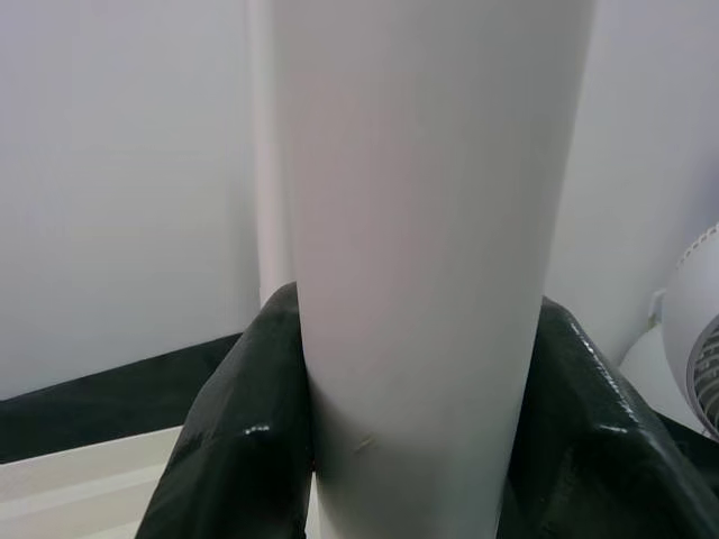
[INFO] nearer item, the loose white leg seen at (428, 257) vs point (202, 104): the loose white leg seen at (428, 257)
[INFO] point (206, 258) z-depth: 45.9 centimetres
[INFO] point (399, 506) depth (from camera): 6.6 centimetres
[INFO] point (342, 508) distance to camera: 7.1 centimetres
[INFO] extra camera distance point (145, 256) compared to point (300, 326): 36.2 centimetres
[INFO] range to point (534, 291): 5.9 centimetres
